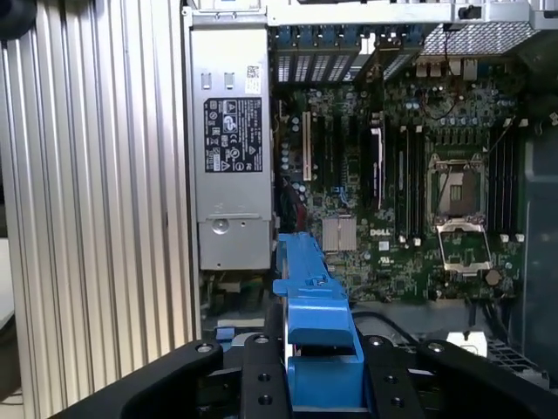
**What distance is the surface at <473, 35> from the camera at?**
12.8 inches

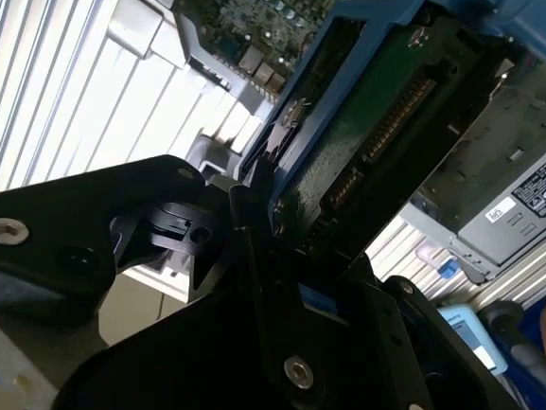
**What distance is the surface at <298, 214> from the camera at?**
4.6 inches

